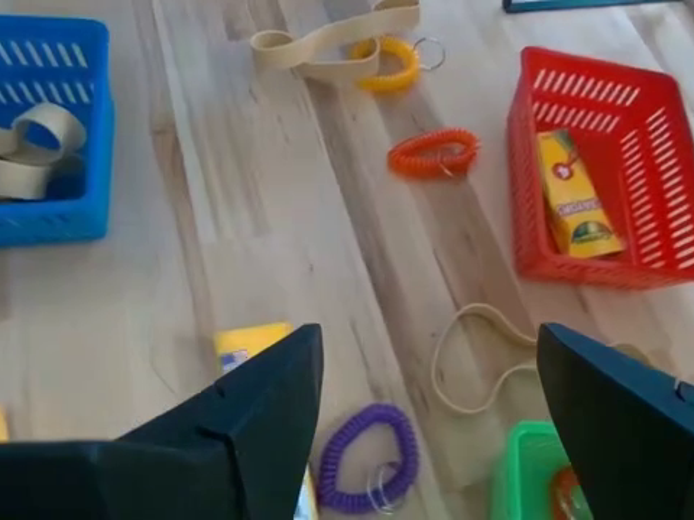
Query: How much lateral travel brings the tool tip in line with the red basket located at 606,100, in m? Positive means right.
Result: 0.138
Query: How far should you strafe to line up with the yellow crayon box located at 580,224, in m? Use signs: + is right.
Result: 0.107
Query: How much further along its pointing direction must the tool tip go to reach the level of the orange coil located at 422,158, in m?
Result: 0.224
